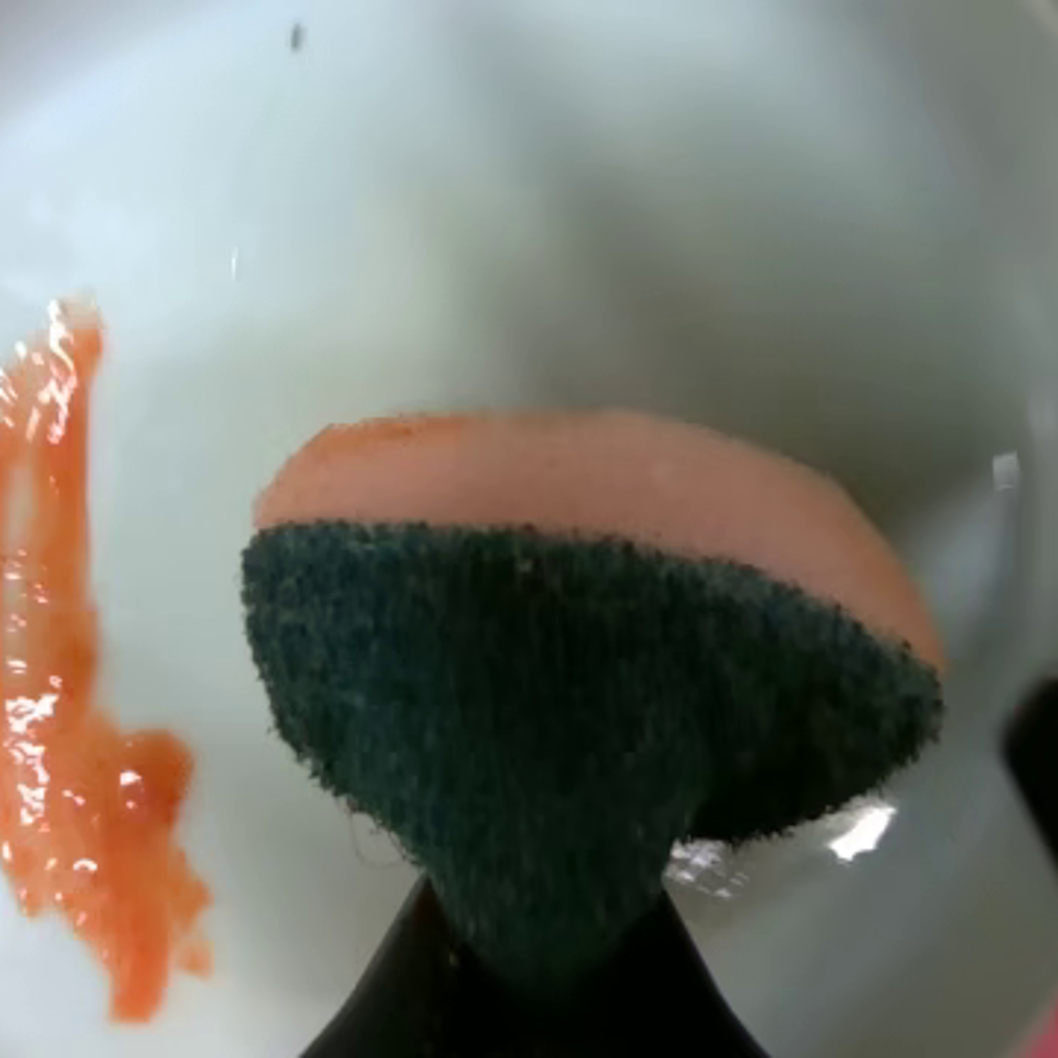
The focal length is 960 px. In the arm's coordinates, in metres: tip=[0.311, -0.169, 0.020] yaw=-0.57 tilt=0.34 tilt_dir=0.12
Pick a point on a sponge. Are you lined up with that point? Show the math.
Sponge: pixel (580, 695)
Going straight down, the gripper lands at: (482, 748)
Offset right in the image ≈ -0.003 m
Offset up in the image ≈ 0.028 m
Image right, in the arm's axes = (cos(yaw), sin(yaw)) = (cos(-0.57), sin(-0.57)) = (0.842, -0.540)
Image up, in the arm's axes = (-sin(yaw), cos(yaw)) = (0.540, 0.842)
Move = offset right · image right + offset up · image up = -0.003 · (0.842, -0.540) + 0.028 · (0.540, 0.842) = (0.013, 0.025) m
New position = tip + move = (0.311, -0.169) + (0.013, 0.025) = (0.324, -0.144) m
Length of the move = √(0.013² + 0.025²) = 0.028 m
Lined up (within 0.02 m)? 0.028 ≥ 0.02, so no
